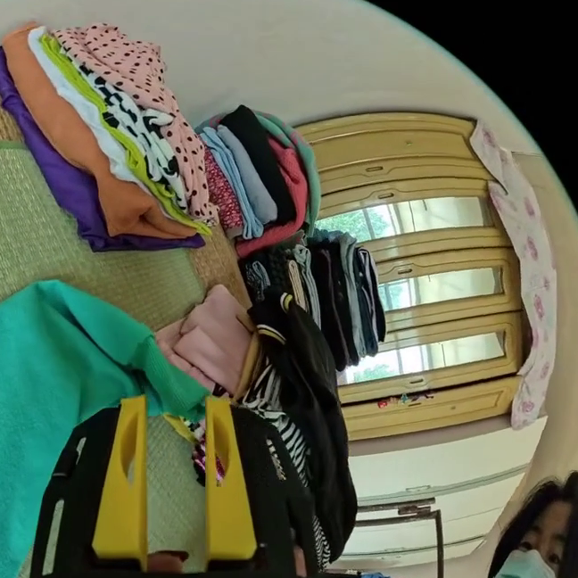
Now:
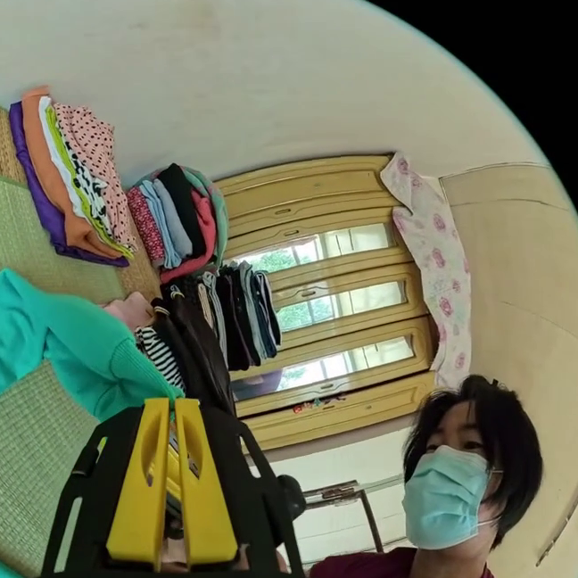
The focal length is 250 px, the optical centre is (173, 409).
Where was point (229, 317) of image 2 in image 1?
[326, 306]
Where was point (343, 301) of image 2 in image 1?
[440, 283]
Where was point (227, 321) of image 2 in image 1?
[323, 310]
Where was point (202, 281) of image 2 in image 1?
[293, 257]
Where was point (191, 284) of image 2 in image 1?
[279, 261]
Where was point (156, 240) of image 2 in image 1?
[230, 203]
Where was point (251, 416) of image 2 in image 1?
hidden
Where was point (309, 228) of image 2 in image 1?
[404, 193]
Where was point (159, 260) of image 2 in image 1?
[235, 228]
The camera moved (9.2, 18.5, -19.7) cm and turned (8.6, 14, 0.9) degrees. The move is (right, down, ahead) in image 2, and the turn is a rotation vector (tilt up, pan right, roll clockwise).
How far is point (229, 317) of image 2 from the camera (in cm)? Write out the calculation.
Same point in image 1: (326, 306)
Lens distortion: too large to triangulate
Estimated depth ≈ 119.9 cm
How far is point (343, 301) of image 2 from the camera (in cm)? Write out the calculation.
Same point in image 1: (440, 283)
Lens distortion: too large to triangulate
Estimated depth ≈ 156.0 cm
